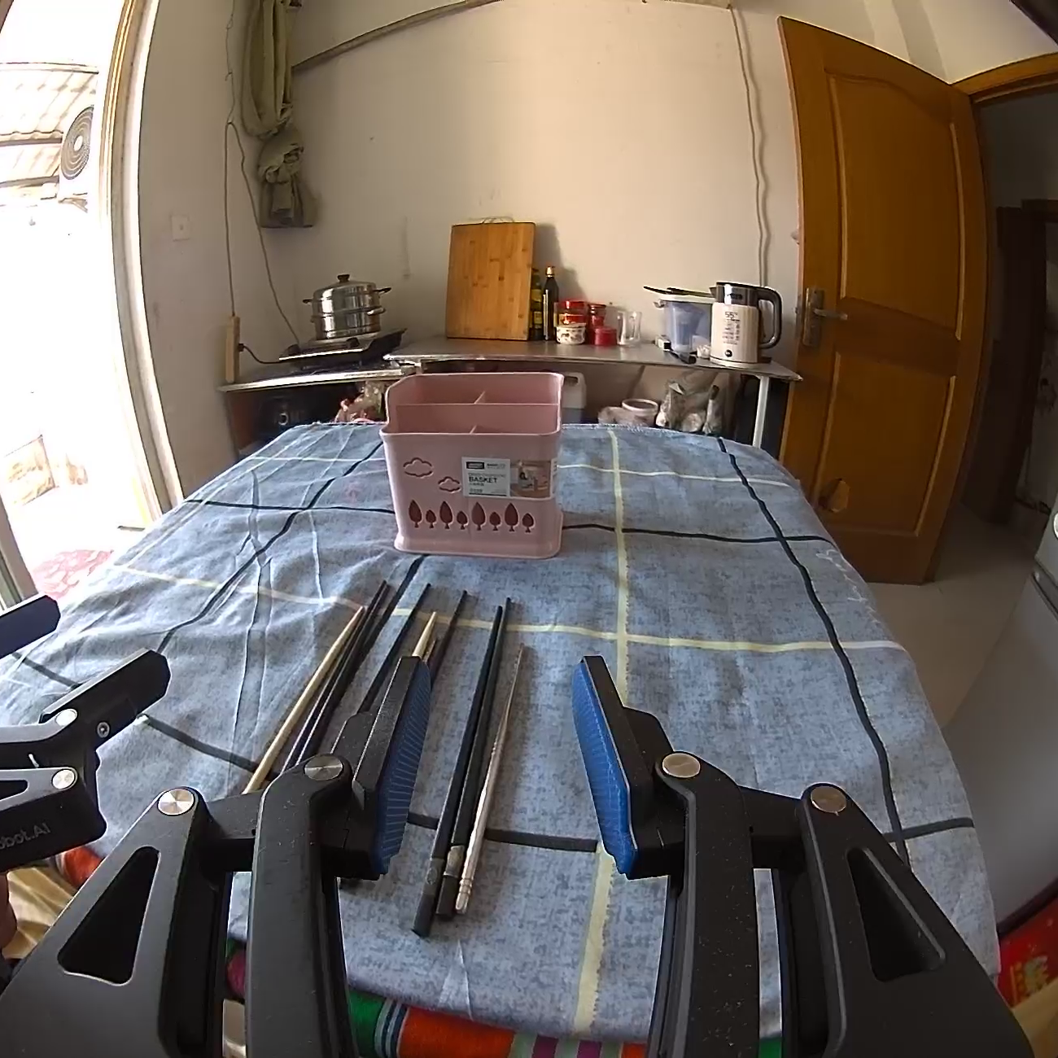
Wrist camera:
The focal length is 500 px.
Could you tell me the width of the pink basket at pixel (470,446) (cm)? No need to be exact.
Approximately 14 cm
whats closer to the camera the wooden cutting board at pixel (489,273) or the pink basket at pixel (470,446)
The pink basket
